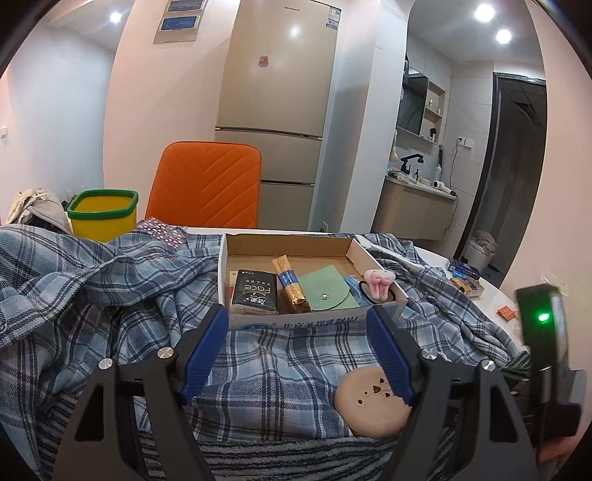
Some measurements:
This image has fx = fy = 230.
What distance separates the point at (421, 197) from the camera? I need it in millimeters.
approx. 1411 mm

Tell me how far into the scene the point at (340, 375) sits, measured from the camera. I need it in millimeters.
approx. 201 mm

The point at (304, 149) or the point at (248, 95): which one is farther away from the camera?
the point at (304, 149)

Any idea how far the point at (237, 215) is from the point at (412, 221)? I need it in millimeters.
approx. 1358 mm

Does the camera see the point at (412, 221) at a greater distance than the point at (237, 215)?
yes

